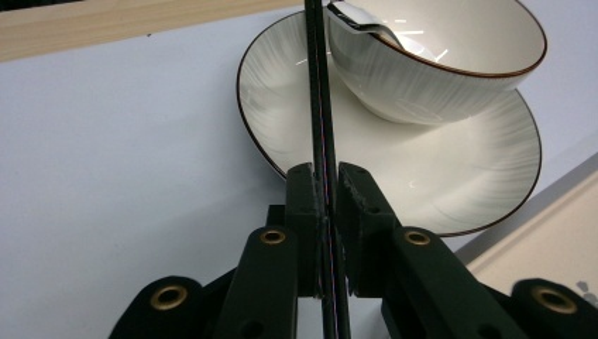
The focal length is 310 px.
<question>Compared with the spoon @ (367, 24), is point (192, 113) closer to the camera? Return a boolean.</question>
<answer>false</answer>
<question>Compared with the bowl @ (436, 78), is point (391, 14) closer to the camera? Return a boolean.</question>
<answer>false</answer>
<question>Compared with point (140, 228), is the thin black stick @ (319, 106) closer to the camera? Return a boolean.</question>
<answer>true</answer>
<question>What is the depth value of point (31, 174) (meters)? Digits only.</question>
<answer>0.158</answer>
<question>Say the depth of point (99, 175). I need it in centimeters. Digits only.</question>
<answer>16.2</answer>
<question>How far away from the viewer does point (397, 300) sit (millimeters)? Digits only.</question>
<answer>70</answer>
